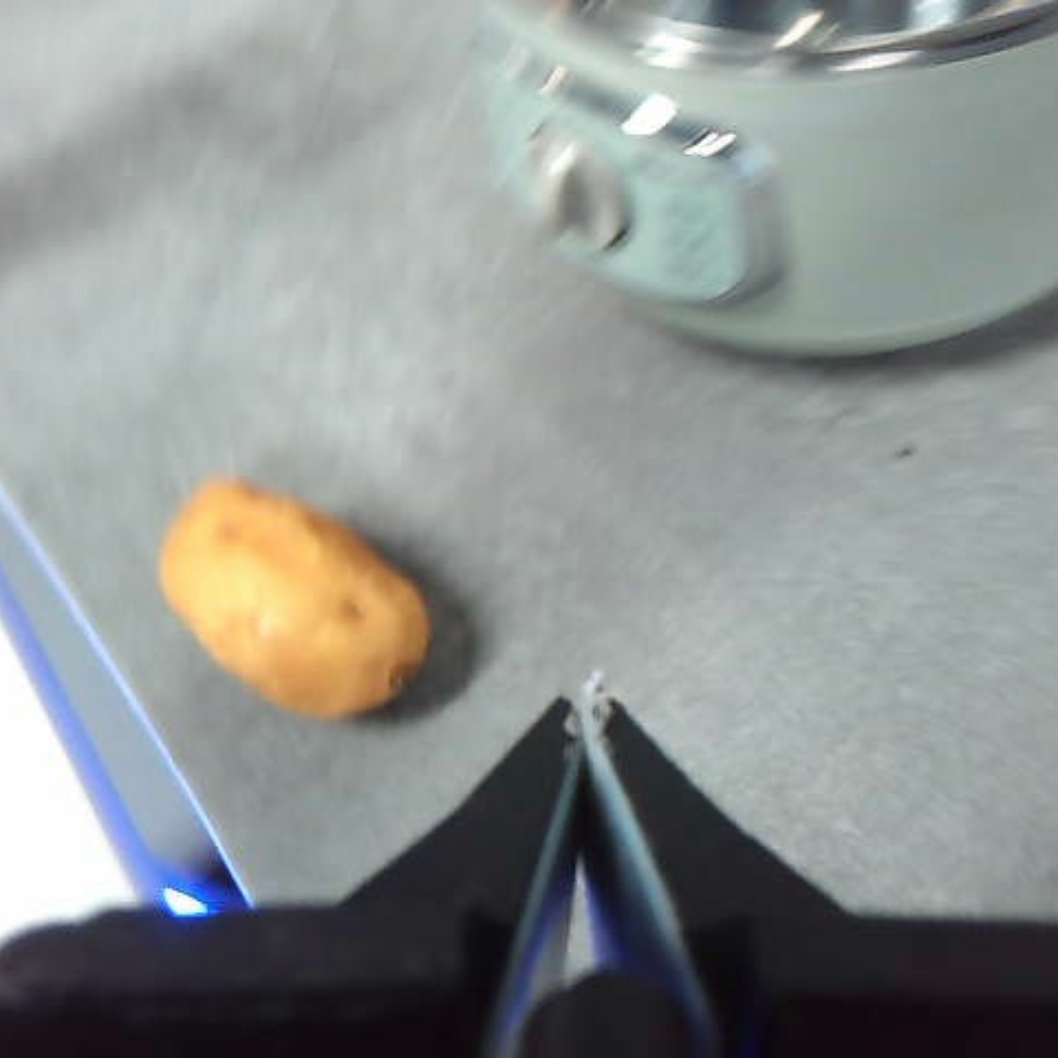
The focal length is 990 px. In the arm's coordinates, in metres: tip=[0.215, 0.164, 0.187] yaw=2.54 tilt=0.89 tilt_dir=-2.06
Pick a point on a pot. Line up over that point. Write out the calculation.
Pot: pixel (907, 199)
Where the gripper would land: (662, 914)
Gap right in the picture ≈ 0.076 m
Gap up in the picture ≈ 0.174 m
Picture right, in the arm's axes = (cos(yaw), sin(yaw)) = (cos(2.54), sin(2.54)) = (-0.824, 0.566)
Picture up, in the arm's axes = (-sin(yaw), cos(yaw)) = (-0.566, -0.824)
Move = gap right × picture right + gap up × picture up = 0.076 × (-0.824, 0.566) + 0.174 × (-0.566, -0.824) = (-0.161, -0.100) m
Target = tip + move = (0.215, 0.164) + (-0.161, -0.100) = (0.054, 0.064) m
Length of the move = √((-0.161)² + (-0.100)²) = 0.190 m
Lined up before moving (within 0.02 m)? 0.190 ≥ 0.02, so no
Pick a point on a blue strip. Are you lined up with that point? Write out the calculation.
Blue strip: pixel (25, 640)
Where the gripper would land: (662, 914)
Gap right in the picture ≈ -0.233 m
Gap up in the picture ≈ 0.097 m
Picture right, in the arm's axes = (cos(yaw), sin(yaw)) = (cos(2.54), sin(2.54)) = (-0.824, 0.566)
Picture up, in the arm's axes = (-sin(yaw), cos(yaw)) = (-0.566, -0.824)
Move = gap right × picture right + gap up × picture up = -0.233 × (-0.824, 0.566) + 0.097 × (-0.566, -0.824) = (0.137, -0.212) m
Target = tip + move = (0.215, 0.164) + (0.137, -0.212) = (0.352, -0.048) m
Length of the move = √(0.137² + (-0.212)²) = 0.252 m
Lined up (within 0.02 m)? 0.252 ≥ 0.02, so no
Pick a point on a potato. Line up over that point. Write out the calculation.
Potato: pixel (296, 600)
Where the gripper would land: (662, 914)
Gap right in the picture ≈ -0.106 m
Gap up in the picture ≈ 0.082 m
Picture right, in the arm's axes = (cos(yaw), sin(yaw)) = (cos(2.54), sin(2.54)) = (-0.824, 0.566)
Picture up, in the arm's axes = (-sin(yaw), cos(yaw)) = (-0.566, -0.824)
Move = gap right × picture right + gap up × picture up = -0.106 × (-0.824, 0.566) + 0.082 × (-0.566, -0.824) = (0.041, -0.128) m
Target = tip + move = (0.215, 0.164) + (0.041, -0.128) = (0.256, 0.036) m
Length of the move = √(0.041² + (-0.128)²) = 0.134 m
Lined up before moving (within 0.02 m)? 0.134 ≥ 0.02, so no
